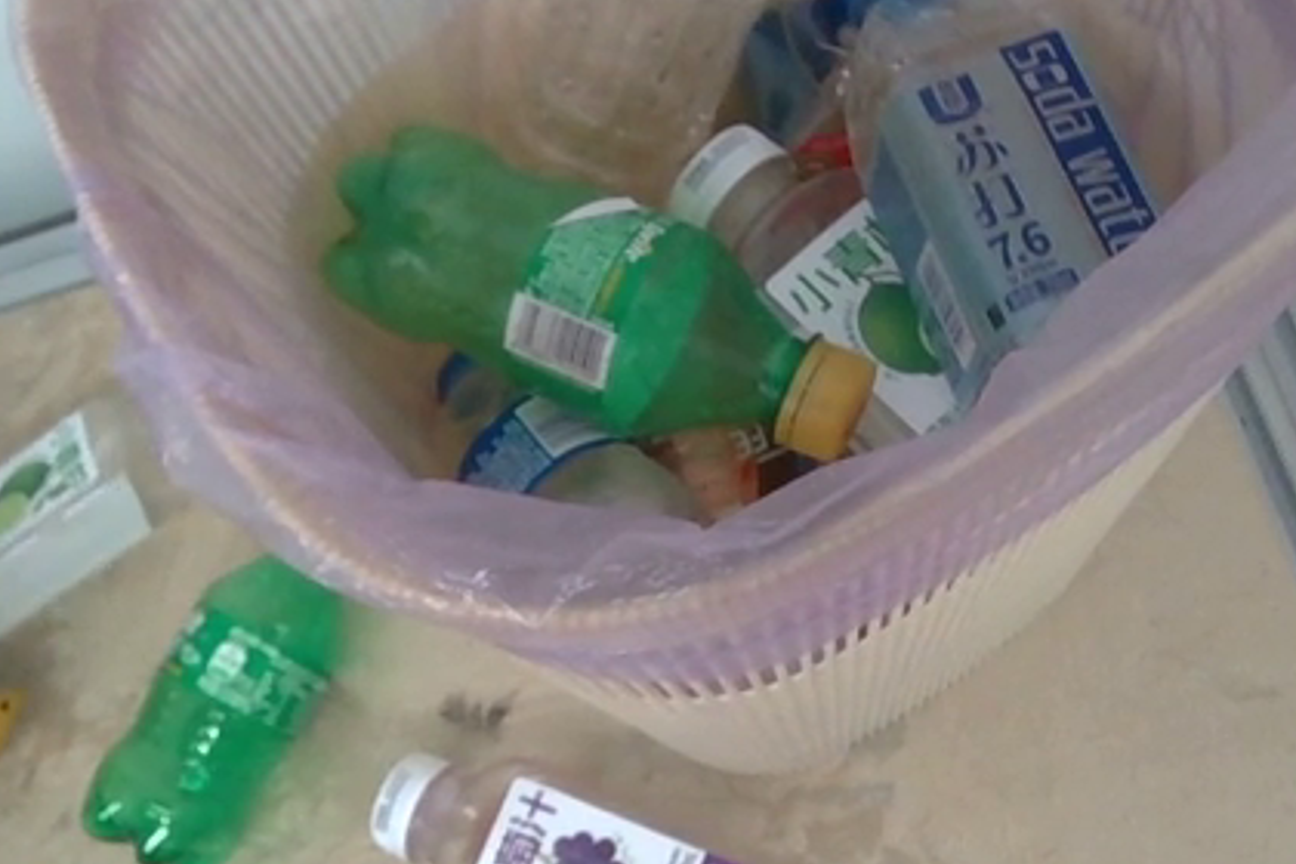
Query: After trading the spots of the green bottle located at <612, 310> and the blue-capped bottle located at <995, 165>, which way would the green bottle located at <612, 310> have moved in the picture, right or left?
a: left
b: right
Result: b
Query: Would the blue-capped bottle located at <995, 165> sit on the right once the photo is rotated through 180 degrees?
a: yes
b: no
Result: b
